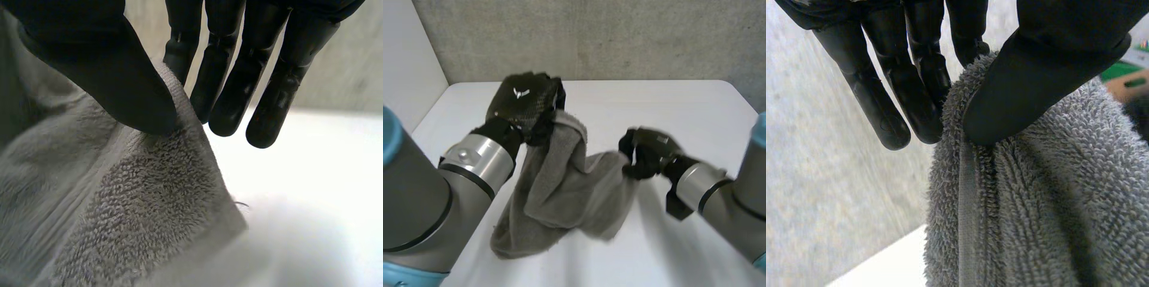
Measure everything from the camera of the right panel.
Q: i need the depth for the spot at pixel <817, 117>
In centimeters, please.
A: 61.8cm
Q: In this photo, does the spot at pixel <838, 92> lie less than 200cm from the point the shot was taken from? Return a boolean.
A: true
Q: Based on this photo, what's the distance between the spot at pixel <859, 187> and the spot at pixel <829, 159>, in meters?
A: 0.107m
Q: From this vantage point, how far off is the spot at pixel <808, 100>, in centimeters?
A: 61.2cm
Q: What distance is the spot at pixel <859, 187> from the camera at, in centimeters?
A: 65.3cm
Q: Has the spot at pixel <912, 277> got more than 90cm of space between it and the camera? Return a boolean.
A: false
